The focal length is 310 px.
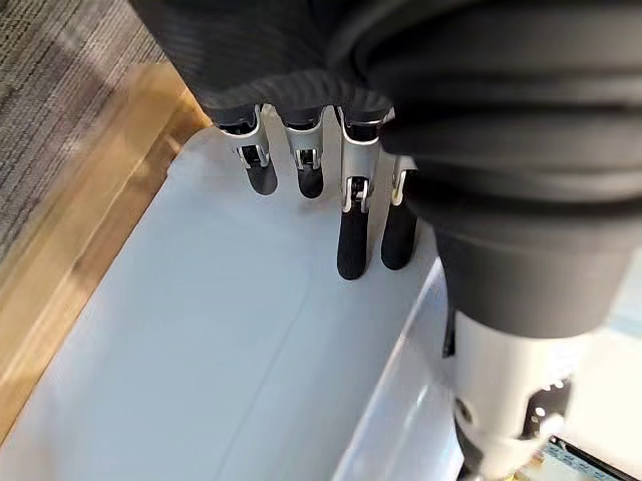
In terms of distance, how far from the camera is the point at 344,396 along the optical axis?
12.4 centimetres

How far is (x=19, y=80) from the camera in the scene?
361mm

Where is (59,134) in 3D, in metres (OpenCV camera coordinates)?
(-0.334, -0.155, 0.391)

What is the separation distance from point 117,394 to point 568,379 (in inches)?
8.78

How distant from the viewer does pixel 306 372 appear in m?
0.137

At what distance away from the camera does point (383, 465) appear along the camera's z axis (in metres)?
0.116

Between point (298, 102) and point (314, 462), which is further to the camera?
point (314, 462)

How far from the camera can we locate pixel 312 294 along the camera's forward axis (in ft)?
0.499

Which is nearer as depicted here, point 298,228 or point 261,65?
point 261,65

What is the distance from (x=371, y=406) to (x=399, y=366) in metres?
0.018

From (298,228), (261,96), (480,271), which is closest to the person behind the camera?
(480,271)

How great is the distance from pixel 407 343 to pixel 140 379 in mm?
159

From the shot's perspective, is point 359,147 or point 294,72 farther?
point 359,147

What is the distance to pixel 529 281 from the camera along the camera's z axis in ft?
0.184

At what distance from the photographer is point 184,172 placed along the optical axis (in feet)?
0.869

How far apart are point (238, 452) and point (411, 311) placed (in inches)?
3.85

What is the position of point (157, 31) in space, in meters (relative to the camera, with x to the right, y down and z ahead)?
(-0.040, -0.053, 0.073)

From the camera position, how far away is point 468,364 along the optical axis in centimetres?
7.6

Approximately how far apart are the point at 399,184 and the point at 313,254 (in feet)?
0.190

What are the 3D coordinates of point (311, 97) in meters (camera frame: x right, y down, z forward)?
(-0.004, -0.042, 0.082)

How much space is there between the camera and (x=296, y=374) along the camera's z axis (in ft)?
0.456

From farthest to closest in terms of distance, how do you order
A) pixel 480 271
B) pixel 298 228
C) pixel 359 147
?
1. pixel 298 228
2. pixel 359 147
3. pixel 480 271

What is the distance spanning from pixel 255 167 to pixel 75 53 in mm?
426
